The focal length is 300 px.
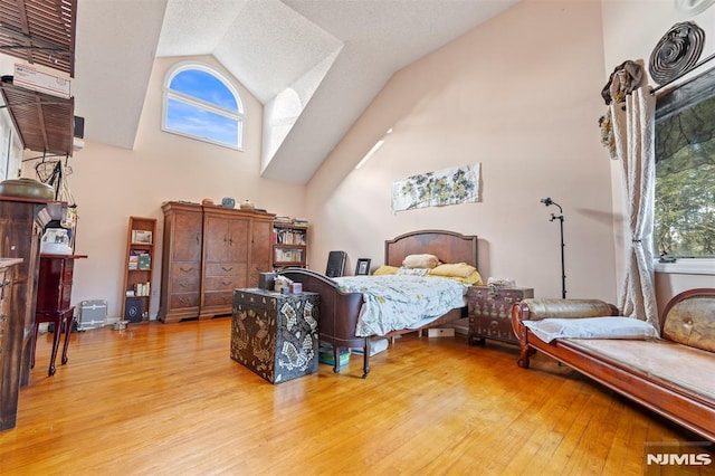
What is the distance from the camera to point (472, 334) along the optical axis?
324 cm

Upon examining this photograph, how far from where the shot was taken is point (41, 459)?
4.41 ft

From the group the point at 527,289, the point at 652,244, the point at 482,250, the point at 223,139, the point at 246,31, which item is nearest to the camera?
the point at 652,244

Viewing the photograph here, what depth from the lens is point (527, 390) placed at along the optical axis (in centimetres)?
215

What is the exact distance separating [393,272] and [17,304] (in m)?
3.47

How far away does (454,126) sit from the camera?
410 cm

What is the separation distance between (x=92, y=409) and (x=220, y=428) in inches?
34.1

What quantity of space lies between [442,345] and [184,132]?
16.2 feet

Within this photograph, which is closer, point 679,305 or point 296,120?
point 679,305

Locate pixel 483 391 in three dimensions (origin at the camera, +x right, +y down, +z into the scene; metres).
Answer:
(0.88, 1.07, 2.12)

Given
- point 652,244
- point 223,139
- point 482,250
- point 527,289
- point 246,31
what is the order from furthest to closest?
point 223,139 → point 246,31 → point 482,250 → point 527,289 → point 652,244

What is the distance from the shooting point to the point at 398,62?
15.4 feet

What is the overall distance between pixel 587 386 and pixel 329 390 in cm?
188

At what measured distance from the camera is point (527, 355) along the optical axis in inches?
101

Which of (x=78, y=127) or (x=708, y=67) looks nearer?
(x=708, y=67)

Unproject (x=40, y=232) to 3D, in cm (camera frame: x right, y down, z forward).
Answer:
(-221, -4, 211)

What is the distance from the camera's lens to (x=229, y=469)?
1299 millimetres

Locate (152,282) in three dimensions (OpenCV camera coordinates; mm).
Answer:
(-3004, 647, 4438)

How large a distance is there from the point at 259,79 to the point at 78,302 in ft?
14.1

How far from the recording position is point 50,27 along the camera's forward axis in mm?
1612

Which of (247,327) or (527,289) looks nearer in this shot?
(247,327)

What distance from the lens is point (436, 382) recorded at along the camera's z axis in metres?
2.28

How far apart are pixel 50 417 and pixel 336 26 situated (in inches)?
183
